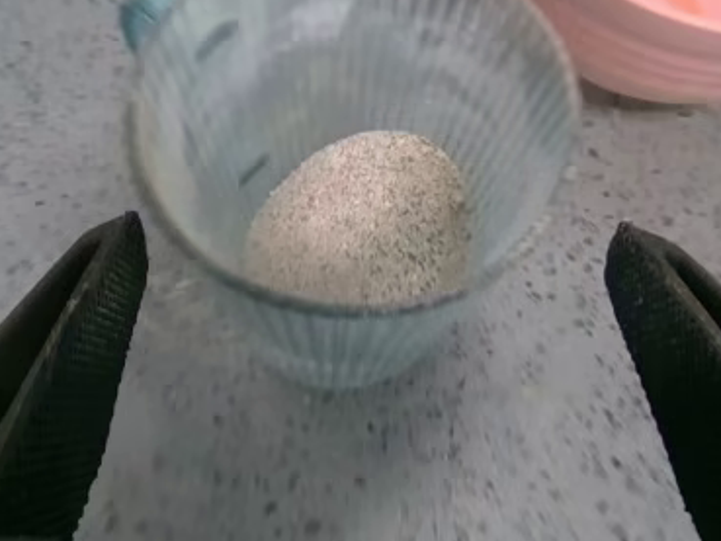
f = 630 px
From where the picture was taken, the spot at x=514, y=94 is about 140 millimeters away.
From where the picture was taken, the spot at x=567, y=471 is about 198 millimeters away.
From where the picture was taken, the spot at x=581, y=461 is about 199 millimeters away.
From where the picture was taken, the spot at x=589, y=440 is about 202 millimeters away.
